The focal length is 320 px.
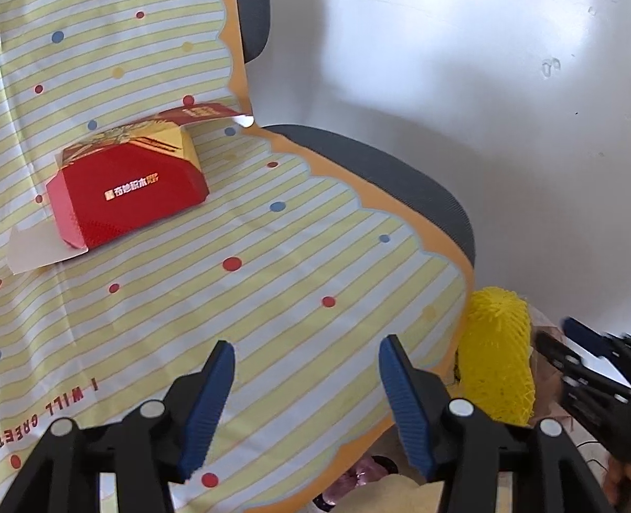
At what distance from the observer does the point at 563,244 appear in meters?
0.49

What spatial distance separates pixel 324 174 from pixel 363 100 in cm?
37.0

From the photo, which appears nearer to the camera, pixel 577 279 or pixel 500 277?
pixel 577 279

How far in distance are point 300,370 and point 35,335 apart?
0.20 m

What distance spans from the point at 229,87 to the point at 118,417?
375mm

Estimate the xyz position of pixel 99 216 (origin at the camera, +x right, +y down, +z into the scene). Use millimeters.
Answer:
(-185, -36, 231)

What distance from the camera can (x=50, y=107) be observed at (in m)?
0.22

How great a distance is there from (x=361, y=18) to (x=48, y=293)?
62.4 centimetres

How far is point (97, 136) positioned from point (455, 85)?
533 mm

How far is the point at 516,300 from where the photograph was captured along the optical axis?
0.30 meters

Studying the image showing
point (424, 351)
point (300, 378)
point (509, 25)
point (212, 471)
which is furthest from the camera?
point (509, 25)

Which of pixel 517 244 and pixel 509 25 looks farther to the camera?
pixel 517 244

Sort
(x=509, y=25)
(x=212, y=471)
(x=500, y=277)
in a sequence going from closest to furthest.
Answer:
(x=212, y=471), (x=509, y=25), (x=500, y=277)

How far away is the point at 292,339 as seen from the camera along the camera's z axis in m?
0.20

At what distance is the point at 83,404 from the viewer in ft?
0.46

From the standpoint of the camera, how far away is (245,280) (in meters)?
0.23

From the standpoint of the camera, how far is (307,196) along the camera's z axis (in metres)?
0.29

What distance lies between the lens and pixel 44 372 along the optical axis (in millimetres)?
149

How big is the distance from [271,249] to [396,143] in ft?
1.54

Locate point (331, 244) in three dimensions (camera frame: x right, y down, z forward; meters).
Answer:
(0.013, -0.009, 0.254)

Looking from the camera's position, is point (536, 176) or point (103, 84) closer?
point (103, 84)

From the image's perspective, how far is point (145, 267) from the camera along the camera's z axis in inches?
8.99

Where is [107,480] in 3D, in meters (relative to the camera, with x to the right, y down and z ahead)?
(-0.114, 0.122, 0.117)
